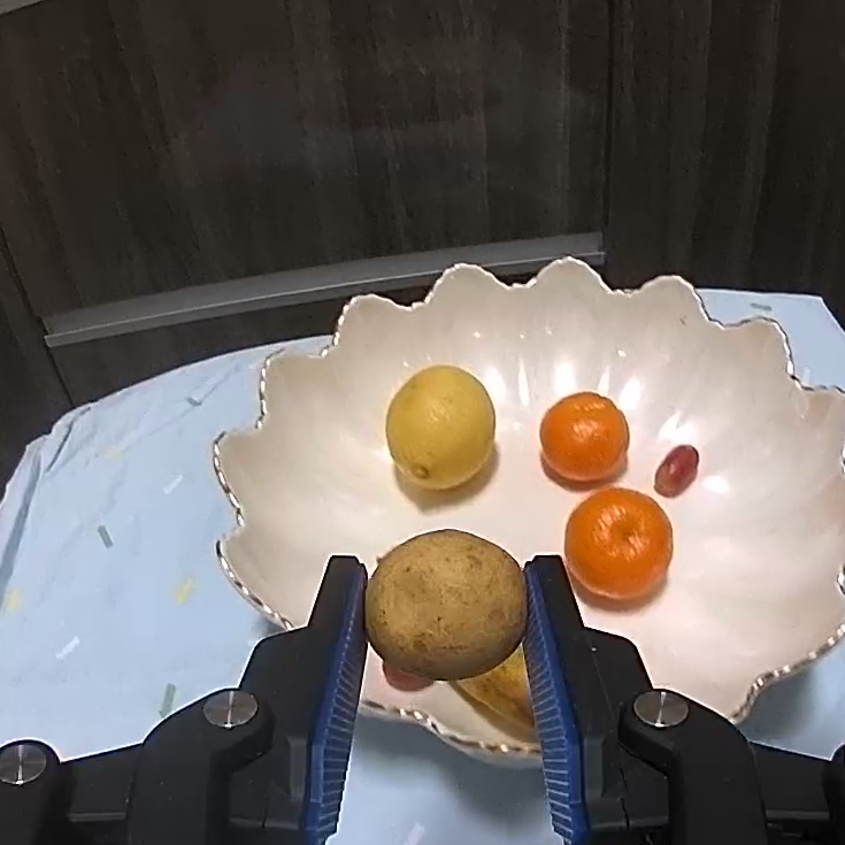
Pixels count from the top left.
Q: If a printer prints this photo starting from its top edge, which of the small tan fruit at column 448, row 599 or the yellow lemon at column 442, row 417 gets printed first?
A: The yellow lemon.
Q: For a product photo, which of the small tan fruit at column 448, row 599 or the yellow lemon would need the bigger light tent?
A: The yellow lemon.
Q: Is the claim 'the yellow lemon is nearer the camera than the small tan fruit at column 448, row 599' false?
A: Yes.
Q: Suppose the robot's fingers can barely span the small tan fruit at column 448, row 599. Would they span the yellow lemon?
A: No.
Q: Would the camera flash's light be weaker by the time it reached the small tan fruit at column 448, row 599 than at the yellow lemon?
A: No.
